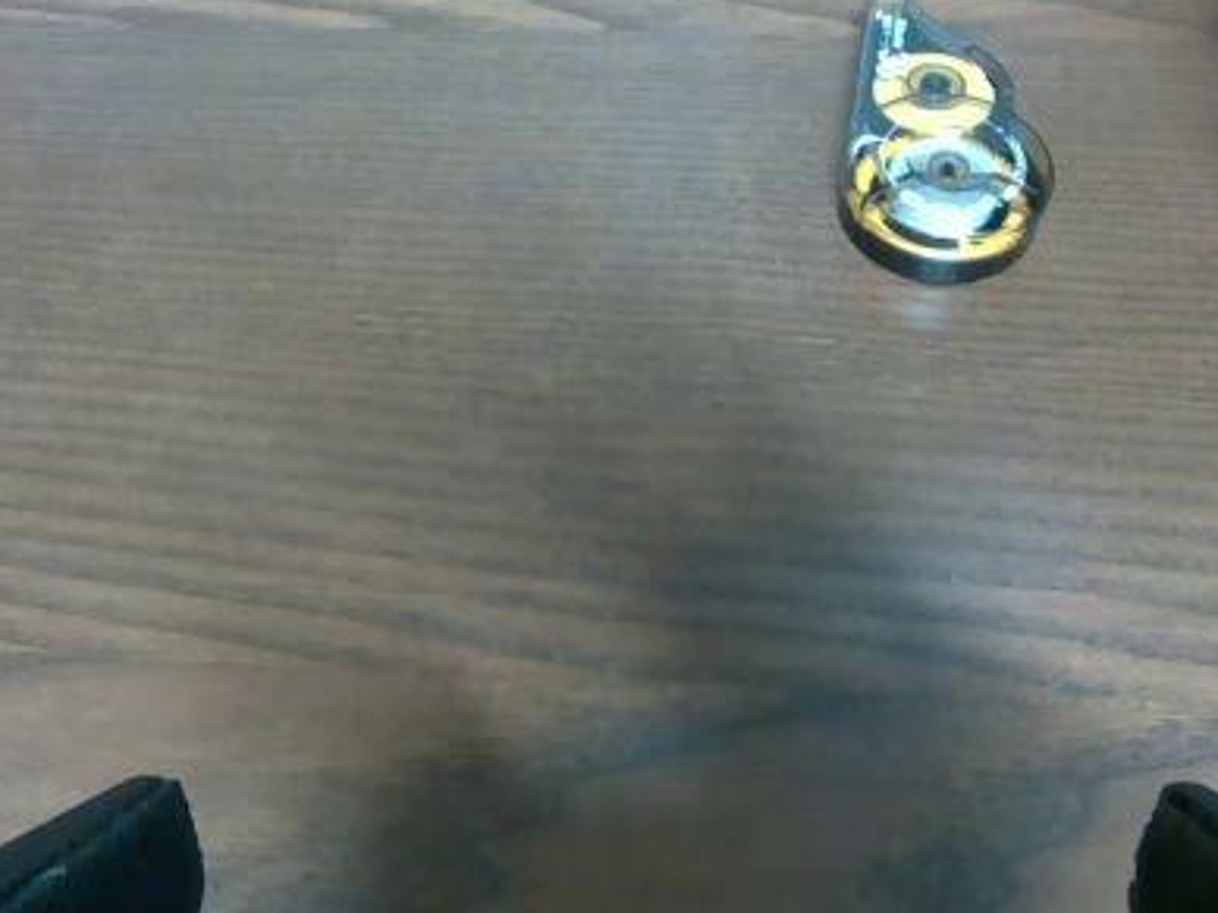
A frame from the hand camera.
> Would the tape roller located at column 946, row 186 go between two walls 70 millimetres apart? True or false?
True
> Can you tell how far the tape roller located at column 946, row 186 is from the camera? Spell it out.
Two hundred twenty-eight millimetres
